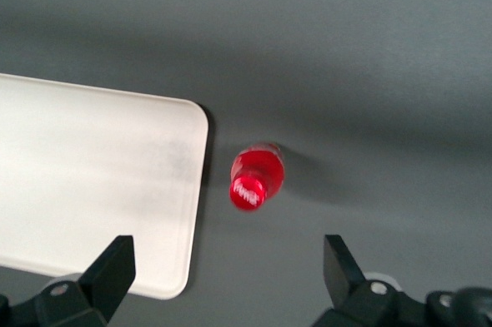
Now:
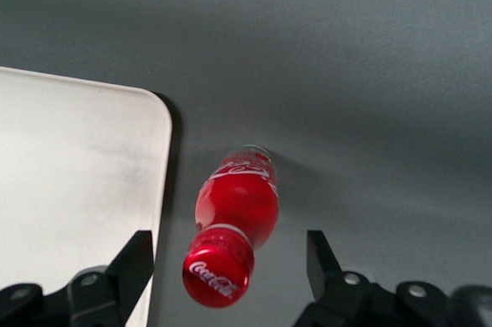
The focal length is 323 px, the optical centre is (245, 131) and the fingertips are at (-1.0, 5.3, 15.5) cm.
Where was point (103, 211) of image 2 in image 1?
[156, 191]
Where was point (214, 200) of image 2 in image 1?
[244, 161]
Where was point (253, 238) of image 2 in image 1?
[267, 181]
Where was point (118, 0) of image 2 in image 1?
[168, 38]
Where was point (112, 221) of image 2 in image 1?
[163, 198]
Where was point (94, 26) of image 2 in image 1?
[151, 56]
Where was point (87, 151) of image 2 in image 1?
[145, 146]
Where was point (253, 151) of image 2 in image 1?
[267, 142]
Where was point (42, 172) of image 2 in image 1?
[112, 162]
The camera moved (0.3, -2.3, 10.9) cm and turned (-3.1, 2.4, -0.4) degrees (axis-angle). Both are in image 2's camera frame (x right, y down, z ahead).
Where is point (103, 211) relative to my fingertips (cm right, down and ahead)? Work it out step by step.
Same point in image 1: (156, 191)
Lens distortion: small
Without the rotation = (156, 191) rotated by (3.1, -2.4, 0.4) degrees = (142, 173)
Disparity in x = 142 − 103 = 39 px
Pixels from centre = 142 − 245 = -103 px
Depth = (focal length × move right − pixels from centre × move ahead) ÷ disparity = (323 × 0.3 − (-103) × 10.9) ÷ 39 = (96.9 − (-1122.7)) ÷ 39 = 1219.6 ÷ 39 = 31.3 cm
Right of the camera ≈ -13.9 cm
Down from the camera ≈ 7.9 cm
Offset = (right, down, depth) − fingertips = (-13.9, 7.9, 31.3) − (-1.0, 5.3, 15.5) = (-12.9, 2.6, 15.8) cm
Between the fingers? no
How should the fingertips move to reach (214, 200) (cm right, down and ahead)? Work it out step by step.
Same point in image 1: (244, 161)
Lens distortion: small
Without the rotation = (244, 161) rotated by (3.1, -2.4, 0.4) degrees = (230, 143)
Disparity in y = 143 − 200 = -57 px
Pixels from centre = 143 − 131 = 12 px
Depth = (focal length × move down − pixels from centre × move ahead) ÷ disparity = (323 × (-2.3) − 12 × 10.9) ÷ (-57) = (-742.9 − 130.8) ÷ (-57) = -873.7 ÷ (-57) = 15.3 cm
Right of the camera = (x − centre x) × depth ÷ focal length = (214 − 245) × 15.3 ÷ 323 = -1.5 cm
Down from the camera = (y − centre y) × depth ÷ focal length = (200 − 131) × 15.3 ÷ 323 = 3.3 cm
Offset = (right, down, depth) − fingertips = (-1.5, 3.3, 15.3) − (-1.0, 5.3, 15.5) = (-0.5, -2.0, -0.2) cm
Between the fingers? no
